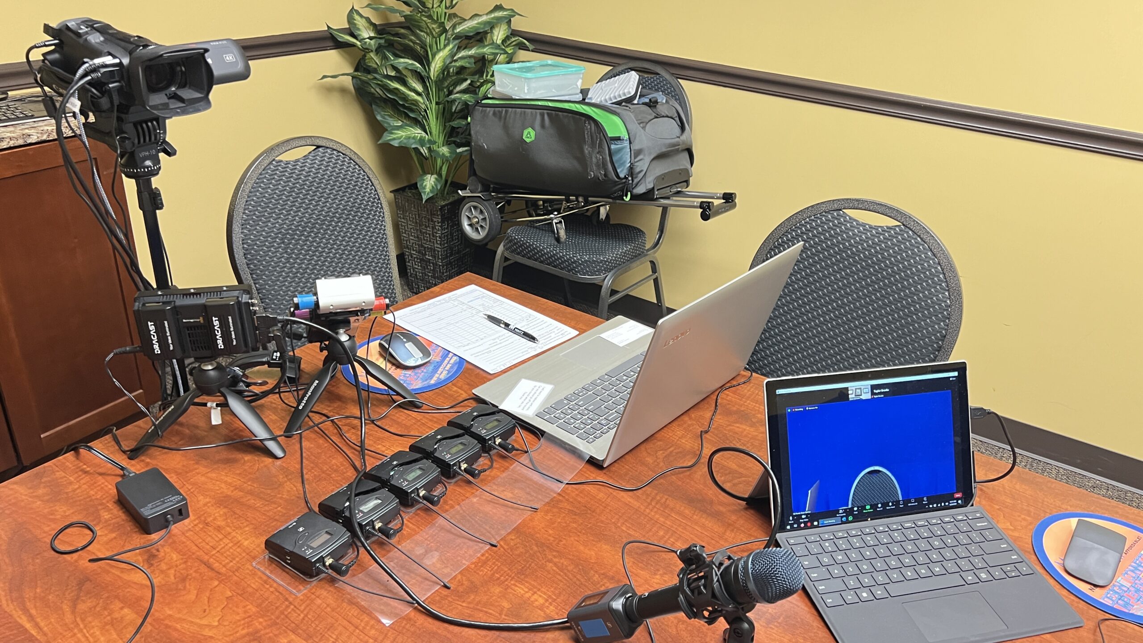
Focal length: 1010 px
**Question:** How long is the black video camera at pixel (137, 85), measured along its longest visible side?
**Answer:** About 0.29 meters, I think.

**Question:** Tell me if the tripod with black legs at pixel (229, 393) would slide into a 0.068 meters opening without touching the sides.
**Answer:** no

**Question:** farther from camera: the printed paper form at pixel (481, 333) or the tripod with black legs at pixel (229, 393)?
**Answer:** The more distant is the printed paper form.

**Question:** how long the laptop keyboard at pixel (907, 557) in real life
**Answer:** About 0.27 meters.

